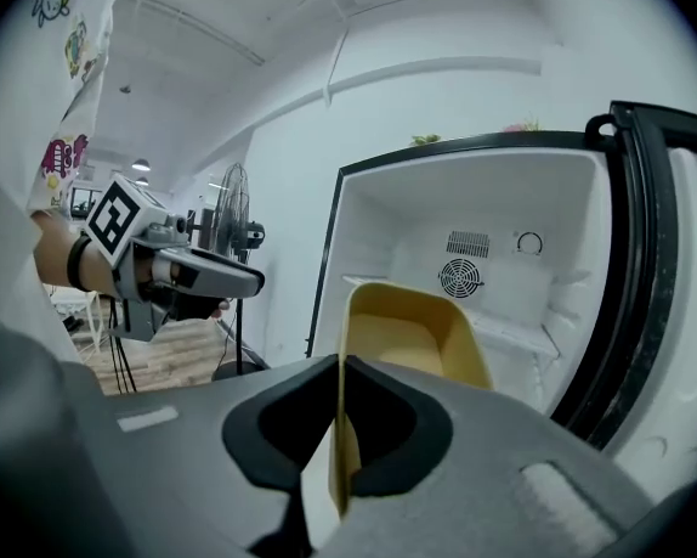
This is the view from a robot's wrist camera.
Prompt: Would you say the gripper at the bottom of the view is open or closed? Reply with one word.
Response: Closed

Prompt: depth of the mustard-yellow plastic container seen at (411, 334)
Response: About 158 millimeters

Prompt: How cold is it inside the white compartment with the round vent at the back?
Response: The photo can't show the temperature inside that compartment.

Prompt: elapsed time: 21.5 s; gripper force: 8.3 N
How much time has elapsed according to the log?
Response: 21.5 seconds

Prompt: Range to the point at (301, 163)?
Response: About 1028 millimeters

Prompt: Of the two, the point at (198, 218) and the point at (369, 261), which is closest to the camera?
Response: The point at (369, 261)

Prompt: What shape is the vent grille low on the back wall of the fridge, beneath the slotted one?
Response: The lower vent grille is round.

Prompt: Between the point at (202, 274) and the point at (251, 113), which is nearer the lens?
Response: The point at (202, 274)

